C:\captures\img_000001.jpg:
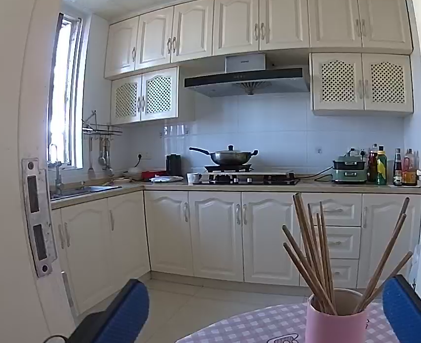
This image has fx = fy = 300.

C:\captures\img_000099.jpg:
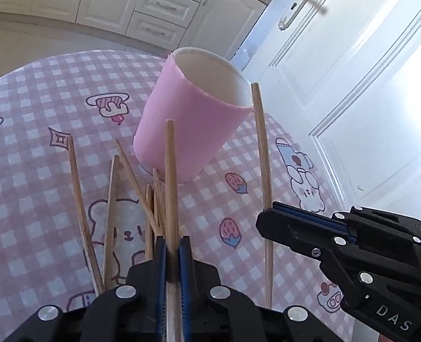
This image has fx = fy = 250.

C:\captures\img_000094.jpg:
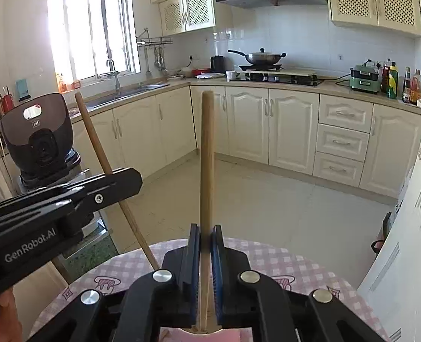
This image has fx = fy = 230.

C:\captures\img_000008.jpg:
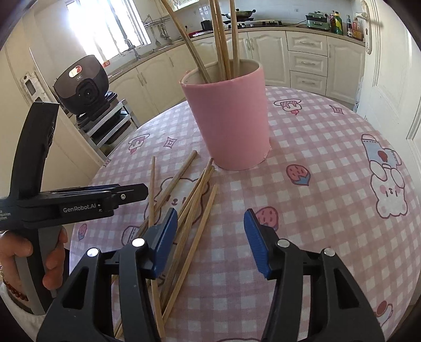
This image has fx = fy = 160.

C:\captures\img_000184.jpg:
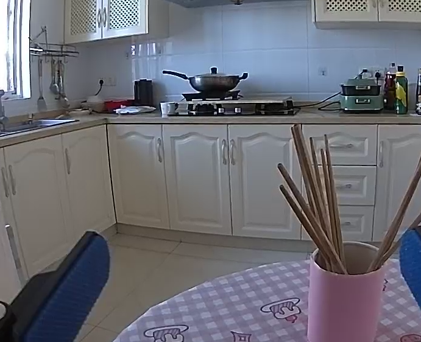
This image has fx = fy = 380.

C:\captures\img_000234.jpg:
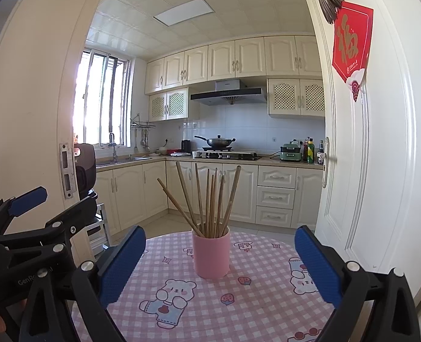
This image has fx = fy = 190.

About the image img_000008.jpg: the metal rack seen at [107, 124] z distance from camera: 0.8 m
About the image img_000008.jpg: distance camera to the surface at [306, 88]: 1.3 m
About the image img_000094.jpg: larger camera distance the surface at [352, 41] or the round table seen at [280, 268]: the surface at [352, 41]
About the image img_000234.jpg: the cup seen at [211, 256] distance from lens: 0.4 m
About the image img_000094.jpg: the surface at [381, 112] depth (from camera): 1.2 m
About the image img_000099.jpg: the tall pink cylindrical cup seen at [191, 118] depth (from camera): 0.2 m
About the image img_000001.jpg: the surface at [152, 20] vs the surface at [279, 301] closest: the surface at [279, 301]
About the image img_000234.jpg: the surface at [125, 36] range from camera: 1.7 m
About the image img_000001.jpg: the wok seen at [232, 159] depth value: 2.3 m
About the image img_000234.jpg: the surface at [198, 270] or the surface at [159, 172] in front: the surface at [198, 270]
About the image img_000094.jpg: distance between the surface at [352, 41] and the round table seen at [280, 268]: 2.0 m
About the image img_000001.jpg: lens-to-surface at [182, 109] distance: 2.6 m
